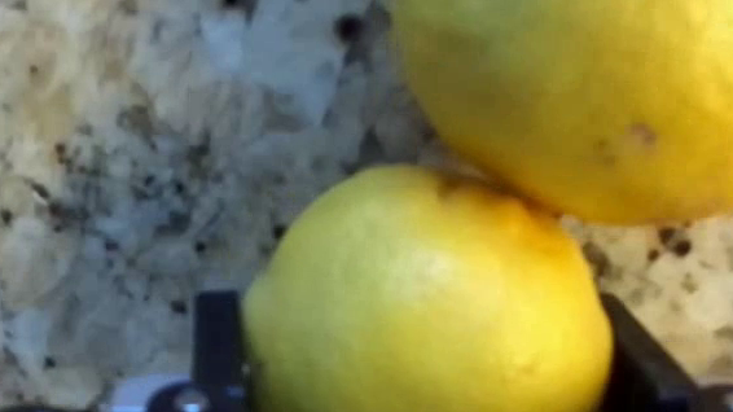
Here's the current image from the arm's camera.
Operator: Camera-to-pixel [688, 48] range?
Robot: Roughly 4.9 inches.
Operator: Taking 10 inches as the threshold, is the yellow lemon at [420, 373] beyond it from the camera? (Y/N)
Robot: N.
